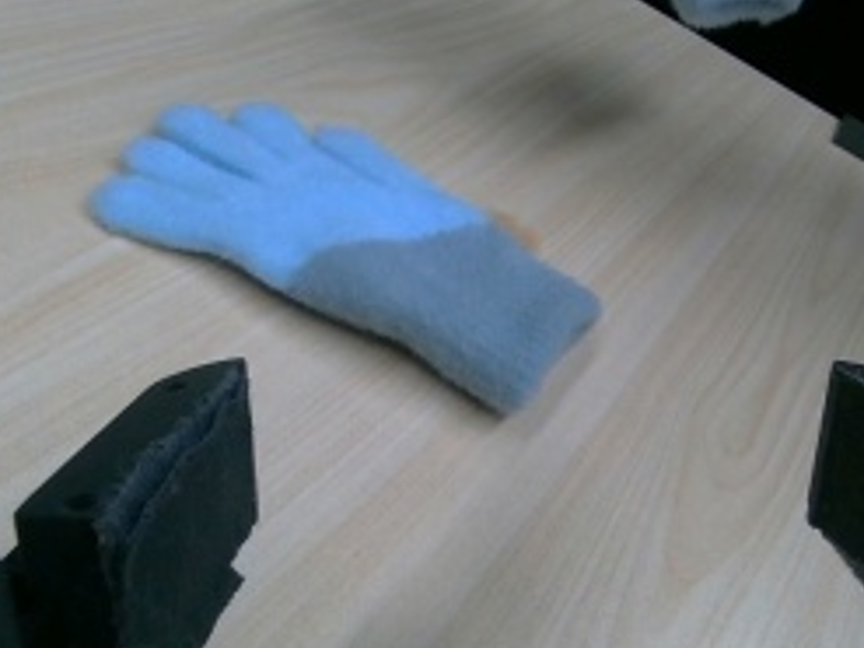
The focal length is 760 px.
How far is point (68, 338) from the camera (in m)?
0.17
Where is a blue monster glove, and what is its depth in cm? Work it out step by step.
Location: (281, 197)
Edge pixels: (145, 138), (572, 339)
Size in pixels = √((572 − 145)² + (339 − 138)²) = 472 px
Physical size ≈ 13.1 cm
Depth = focal length × physical size ÷ size in pixels = 760 × 13.1 ÷ 472 = 21.1 cm
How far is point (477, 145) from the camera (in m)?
0.28
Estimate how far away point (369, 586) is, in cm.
15.3
